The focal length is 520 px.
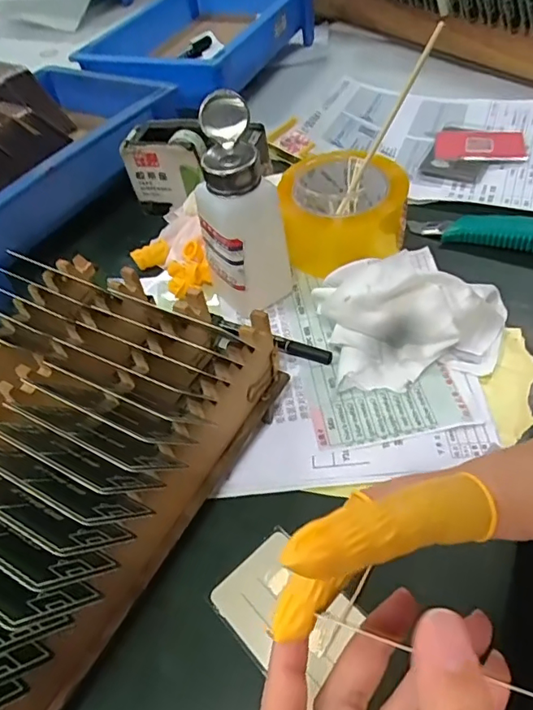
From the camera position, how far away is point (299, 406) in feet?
1.202

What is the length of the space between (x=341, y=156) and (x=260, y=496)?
0.962 feet

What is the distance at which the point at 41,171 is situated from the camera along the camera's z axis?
458 mm

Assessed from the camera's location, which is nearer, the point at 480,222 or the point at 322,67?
the point at 480,222

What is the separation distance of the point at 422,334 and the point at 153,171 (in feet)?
0.980

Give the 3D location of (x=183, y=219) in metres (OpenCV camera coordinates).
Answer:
(-0.081, -0.131, 0.506)

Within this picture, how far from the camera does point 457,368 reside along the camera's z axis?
1.207ft

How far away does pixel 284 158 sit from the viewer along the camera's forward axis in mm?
568

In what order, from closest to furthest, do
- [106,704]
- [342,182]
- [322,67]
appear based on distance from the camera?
[106,704], [342,182], [322,67]

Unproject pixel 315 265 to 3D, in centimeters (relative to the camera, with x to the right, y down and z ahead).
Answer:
(4.2, -7.7, 44.8)

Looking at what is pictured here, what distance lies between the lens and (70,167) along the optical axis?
0.469 metres

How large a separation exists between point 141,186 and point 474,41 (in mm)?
443

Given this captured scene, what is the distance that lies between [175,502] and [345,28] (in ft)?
2.397

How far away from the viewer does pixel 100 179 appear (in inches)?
19.41

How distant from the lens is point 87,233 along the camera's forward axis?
1.649 feet

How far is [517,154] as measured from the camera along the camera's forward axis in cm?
51.0

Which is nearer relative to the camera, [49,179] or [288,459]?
[288,459]

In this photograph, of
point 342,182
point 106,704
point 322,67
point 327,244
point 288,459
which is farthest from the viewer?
point 322,67

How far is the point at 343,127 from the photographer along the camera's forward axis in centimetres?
54.4

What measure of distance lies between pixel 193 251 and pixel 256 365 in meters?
0.181

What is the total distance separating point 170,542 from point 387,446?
14.7 cm

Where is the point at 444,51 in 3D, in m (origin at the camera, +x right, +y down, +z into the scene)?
(0.226, -0.385, 0.664)

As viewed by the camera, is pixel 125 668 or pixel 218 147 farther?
pixel 218 147
